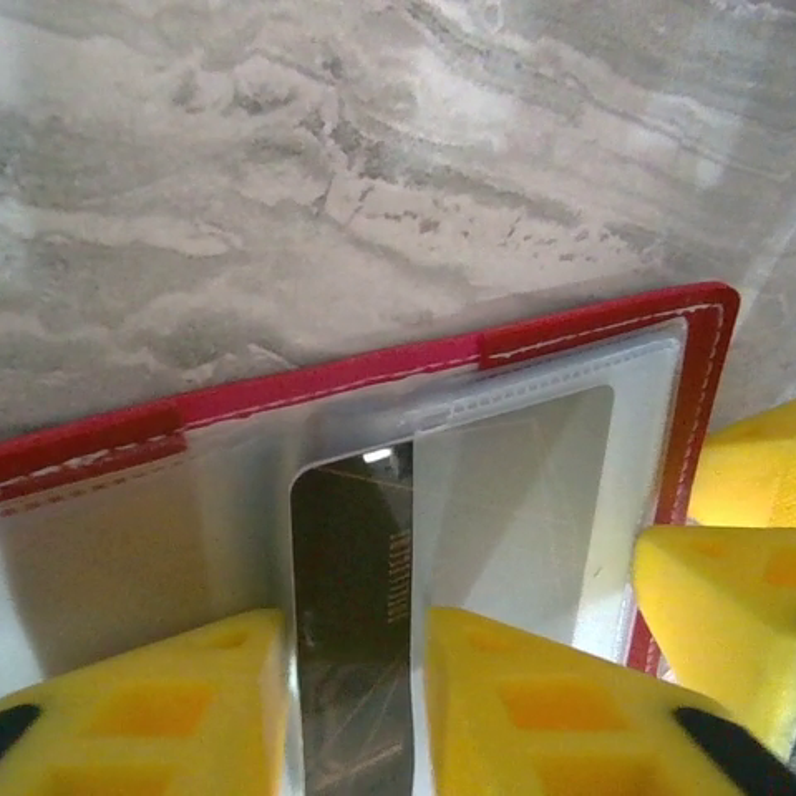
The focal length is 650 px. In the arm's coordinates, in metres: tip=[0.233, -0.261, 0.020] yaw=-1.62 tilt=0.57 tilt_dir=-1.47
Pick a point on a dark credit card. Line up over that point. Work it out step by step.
Dark credit card: at (349, 556)
Where the gripper would land: (355, 643)
Offset right in the picture ≈ -0.003 m
Offset up in the picture ≈ 0.017 m
Picture right, in the arm's axes = (cos(yaw), sin(yaw)) = (cos(-1.62), sin(-1.62)) = (-0.049, -0.999)
Picture up, in the arm's axes = (-sin(yaw), cos(yaw)) = (0.999, -0.049)
Move = offset right × picture right + offset up × picture up = -0.003 × (-0.049, -0.999) + 0.017 × (0.999, -0.049) = (0.017, 0.002) m
Target = tip + move = (0.233, -0.261) + (0.017, 0.002) = (0.250, -0.259) m
Length of the move = √(0.017² + 0.002²) = 0.017 m
Already lined up (within 0.02 m)? 0.017 < 0.02, so yes
